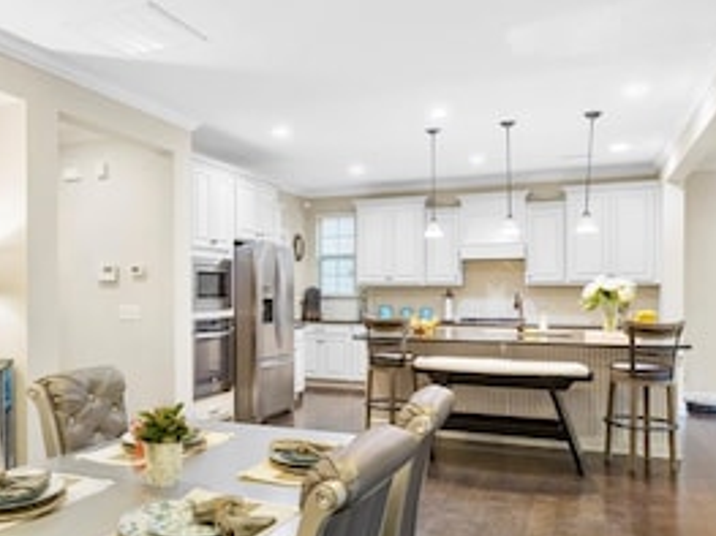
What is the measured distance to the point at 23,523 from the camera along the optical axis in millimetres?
1405

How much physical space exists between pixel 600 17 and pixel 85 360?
431 centimetres

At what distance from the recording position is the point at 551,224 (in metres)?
7.75

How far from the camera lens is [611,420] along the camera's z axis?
5.00 meters

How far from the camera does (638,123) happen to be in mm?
5732

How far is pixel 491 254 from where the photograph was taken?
7.87 meters

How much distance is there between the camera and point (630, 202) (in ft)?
24.5

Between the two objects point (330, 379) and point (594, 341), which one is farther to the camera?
point (330, 379)

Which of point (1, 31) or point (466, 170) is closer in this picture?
point (1, 31)

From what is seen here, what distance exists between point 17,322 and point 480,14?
9.69 ft

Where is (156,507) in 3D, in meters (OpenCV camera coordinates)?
(-0.47, 0.55, 1.42)

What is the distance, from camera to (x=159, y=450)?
5.62 ft

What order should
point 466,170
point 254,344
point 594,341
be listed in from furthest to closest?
point 466,170
point 254,344
point 594,341

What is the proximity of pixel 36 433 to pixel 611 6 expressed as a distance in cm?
381

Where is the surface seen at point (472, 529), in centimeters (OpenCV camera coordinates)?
(56, 139, 358)

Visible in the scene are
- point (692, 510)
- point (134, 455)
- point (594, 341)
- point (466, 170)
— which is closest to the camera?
point (134, 455)

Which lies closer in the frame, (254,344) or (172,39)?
(172,39)

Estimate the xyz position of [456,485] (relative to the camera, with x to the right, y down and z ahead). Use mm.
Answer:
(576, 1407, 4343)

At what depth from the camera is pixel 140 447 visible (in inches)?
78.7

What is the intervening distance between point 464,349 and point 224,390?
211 centimetres

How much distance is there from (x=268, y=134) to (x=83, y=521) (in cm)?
453

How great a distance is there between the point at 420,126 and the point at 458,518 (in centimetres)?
314

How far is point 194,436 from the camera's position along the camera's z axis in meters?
2.11
